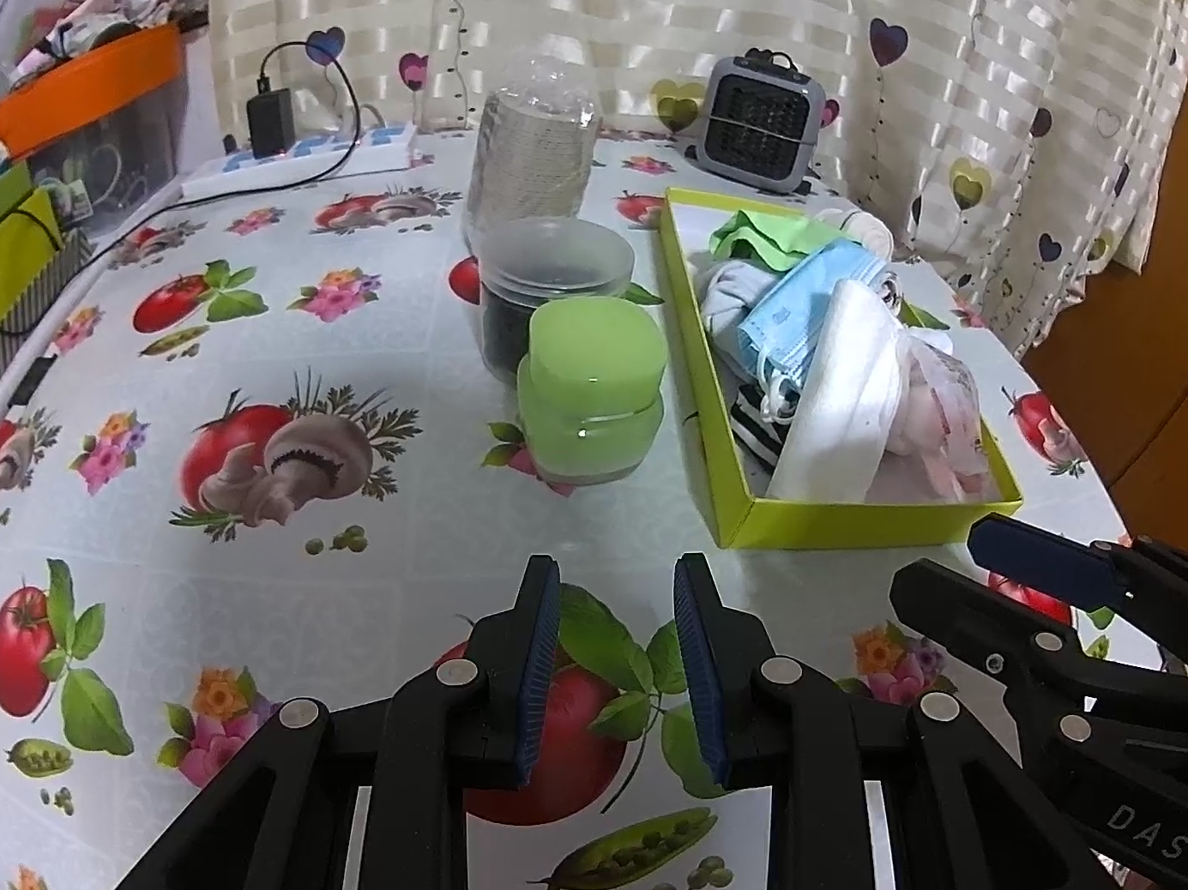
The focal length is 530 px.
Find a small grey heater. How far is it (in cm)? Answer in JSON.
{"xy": [763, 113], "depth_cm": 43.7}
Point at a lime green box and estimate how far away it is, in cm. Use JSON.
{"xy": [749, 520], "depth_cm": 18.6}
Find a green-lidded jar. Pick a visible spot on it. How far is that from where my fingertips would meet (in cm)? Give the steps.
Where the fingertips would meet: at (611, 572), depth ≈ 13.1 cm
Green-lidded jar: at (592, 369), depth ≈ 17.4 cm
Ahead = object depth - fingertip depth = 17.4 - 13.1 = 4.3 cm
Right of the fingertips ≈ -0.6 cm
Down from the fingertips ≈ -5.7 cm
Total distance = sqrt(ahead^2 + right^2 + down^2) = sqrt(4.3^2 + (-0.6)^2 + (-5.7)^2) = 7.2 cm
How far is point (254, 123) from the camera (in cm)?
36.3
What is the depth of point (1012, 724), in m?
0.152
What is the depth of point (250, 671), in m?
0.140
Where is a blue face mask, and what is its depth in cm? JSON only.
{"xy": [777, 338], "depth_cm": 21.0}
